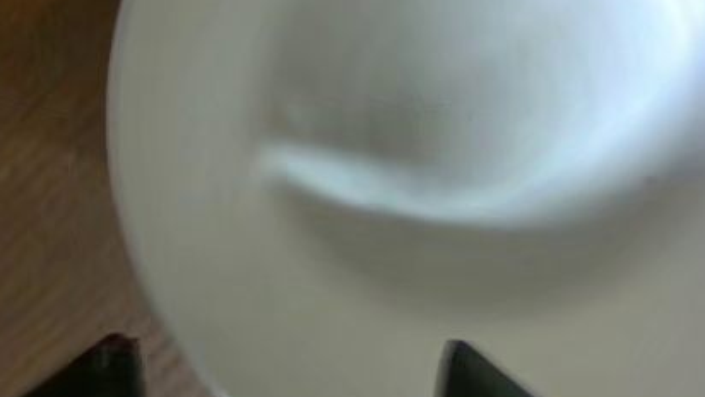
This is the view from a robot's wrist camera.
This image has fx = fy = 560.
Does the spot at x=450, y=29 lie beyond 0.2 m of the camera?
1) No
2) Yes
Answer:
1)
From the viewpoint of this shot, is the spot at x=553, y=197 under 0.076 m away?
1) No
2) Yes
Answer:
1)
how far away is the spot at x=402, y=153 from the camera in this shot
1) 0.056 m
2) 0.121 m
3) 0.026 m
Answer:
2)
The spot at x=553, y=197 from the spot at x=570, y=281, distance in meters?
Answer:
0.020 m
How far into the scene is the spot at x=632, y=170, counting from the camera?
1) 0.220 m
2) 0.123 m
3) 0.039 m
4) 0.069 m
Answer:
2)
